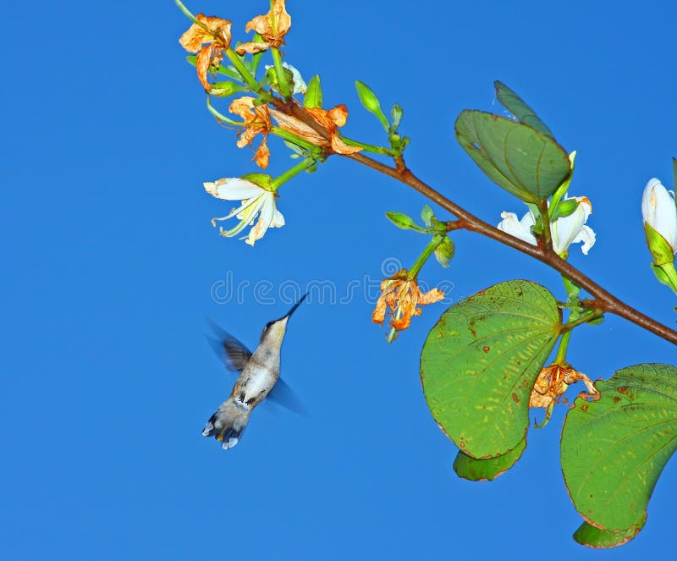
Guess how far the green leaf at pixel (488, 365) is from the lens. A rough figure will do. The camera is 66 cm from the green leaf at pixel (488, 365).
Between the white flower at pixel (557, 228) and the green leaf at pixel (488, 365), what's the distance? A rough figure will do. About 11 cm, straight-line.
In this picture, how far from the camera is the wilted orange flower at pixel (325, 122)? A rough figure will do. Roughly 62 cm from the viewpoint.
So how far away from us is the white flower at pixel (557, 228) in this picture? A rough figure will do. Roughly 72 cm.
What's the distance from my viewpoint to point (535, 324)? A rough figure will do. The camera is 67 cm from point (535, 324).
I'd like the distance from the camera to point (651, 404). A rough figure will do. It's roughly 66 cm from the lens.
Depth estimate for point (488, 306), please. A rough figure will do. 67 cm, roughly.
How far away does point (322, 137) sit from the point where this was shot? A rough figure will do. 63 cm from the camera.
